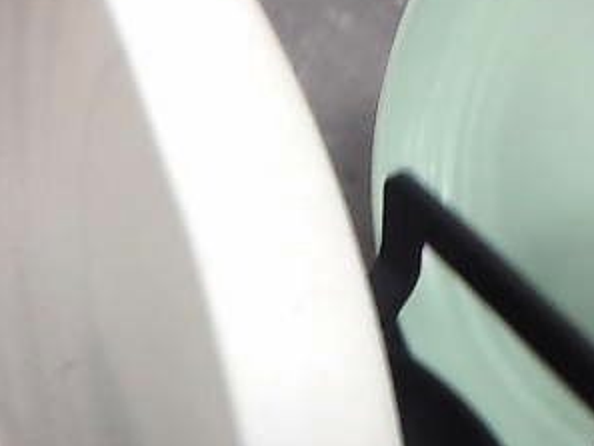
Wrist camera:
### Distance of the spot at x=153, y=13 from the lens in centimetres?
7.7

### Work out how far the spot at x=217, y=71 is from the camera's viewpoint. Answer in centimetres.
7.8

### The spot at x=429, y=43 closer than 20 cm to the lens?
Nope.

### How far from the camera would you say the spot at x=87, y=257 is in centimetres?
19.9

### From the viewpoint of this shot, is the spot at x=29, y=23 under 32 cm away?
Yep.

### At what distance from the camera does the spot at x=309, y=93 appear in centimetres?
41.0

